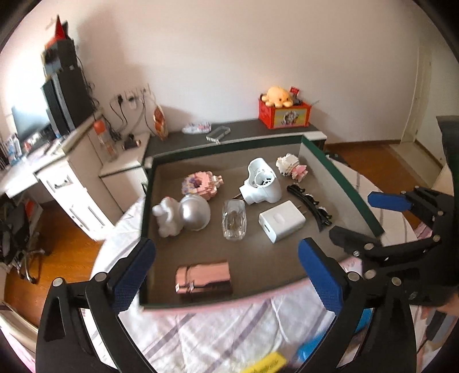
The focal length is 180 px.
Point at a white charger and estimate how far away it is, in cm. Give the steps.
Pixel: (282, 221)
Opposite edges: (274, 206), (290, 234)
Size in pixels = sqrt((290 - 274)**2 + (234 - 206)**2) = 32 px
Physical size ~ 4.1 cm
Depth = focal length * physical size / size in pixels = 180 * 4.1 / 32 = 23.1 cm
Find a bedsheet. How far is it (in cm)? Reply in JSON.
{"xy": [218, 333], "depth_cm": 14.1}
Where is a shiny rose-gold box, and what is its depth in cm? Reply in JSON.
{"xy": [204, 277], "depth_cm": 14.8}
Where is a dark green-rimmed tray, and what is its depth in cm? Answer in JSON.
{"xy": [339, 177], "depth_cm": 22.3}
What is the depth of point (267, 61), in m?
0.949
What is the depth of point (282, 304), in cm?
15.9
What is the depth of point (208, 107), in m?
1.115
